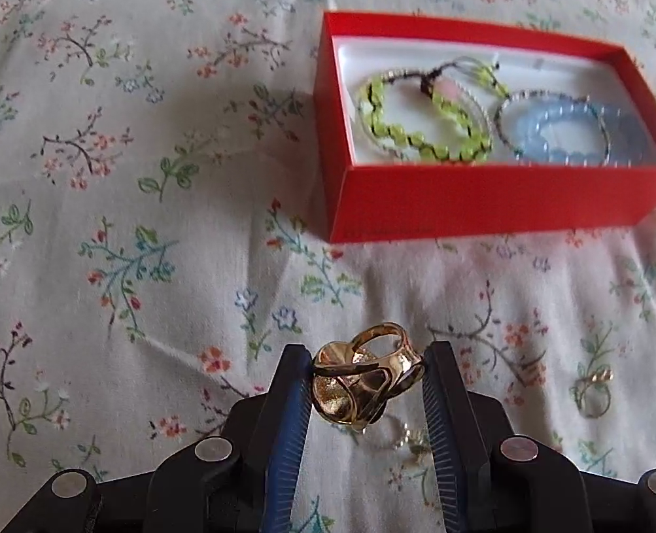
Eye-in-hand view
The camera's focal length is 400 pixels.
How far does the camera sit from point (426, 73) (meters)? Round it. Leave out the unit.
0.21

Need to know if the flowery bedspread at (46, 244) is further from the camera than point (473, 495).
yes

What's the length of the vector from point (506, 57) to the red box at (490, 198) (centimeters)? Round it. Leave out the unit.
9

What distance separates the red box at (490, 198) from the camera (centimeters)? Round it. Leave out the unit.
19

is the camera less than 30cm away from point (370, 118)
yes

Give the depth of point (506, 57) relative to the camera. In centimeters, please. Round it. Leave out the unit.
22

